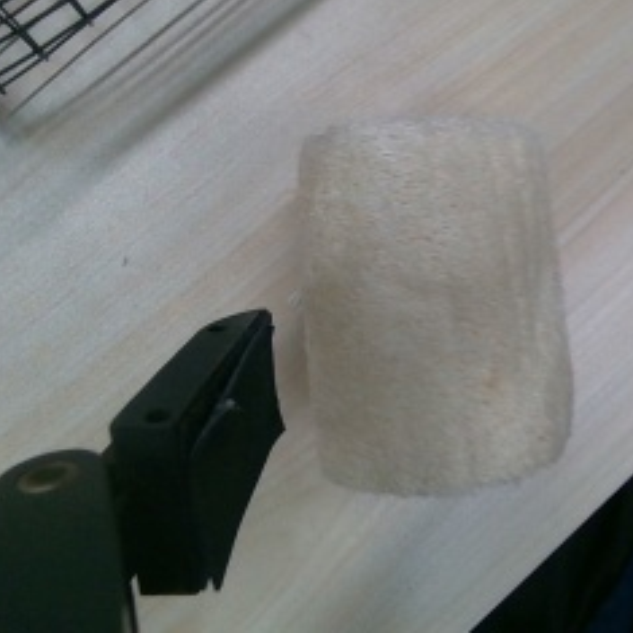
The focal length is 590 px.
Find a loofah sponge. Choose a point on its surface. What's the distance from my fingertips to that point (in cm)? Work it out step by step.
Where the fingertips would meet: at (456, 348), depth ≈ 11.4 cm
Loofah sponge: at (437, 311), depth ≈ 11.7 cm
Ahead = object depth - fingertip depth = 11.7 - 11.4 = 0.3 cm
Right of the fingertips ≈ -0.3 cm
Down from the fingertips ≈ -0.7 cm
Straight-line distance = √(ahead² + right² + down²) = √(0.3² + (-0.3)² + (-0.7)²) = 0.8 cm
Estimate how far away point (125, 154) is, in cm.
15.2
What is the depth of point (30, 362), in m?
0.153
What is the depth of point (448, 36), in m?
0.170
